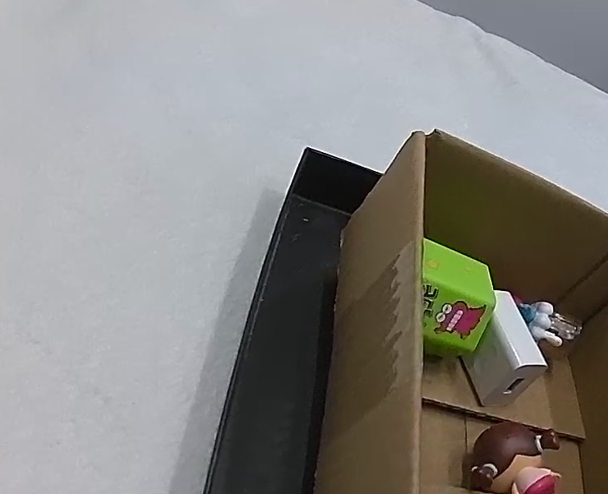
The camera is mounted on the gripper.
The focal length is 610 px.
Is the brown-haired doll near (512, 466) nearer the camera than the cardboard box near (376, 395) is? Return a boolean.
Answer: false
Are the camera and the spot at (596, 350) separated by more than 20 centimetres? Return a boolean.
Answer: true
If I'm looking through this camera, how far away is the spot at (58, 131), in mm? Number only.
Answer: 343
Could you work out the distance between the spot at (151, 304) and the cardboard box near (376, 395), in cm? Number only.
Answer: 13.3
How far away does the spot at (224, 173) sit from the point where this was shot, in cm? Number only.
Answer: 35.9
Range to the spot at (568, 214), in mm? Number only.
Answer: 277
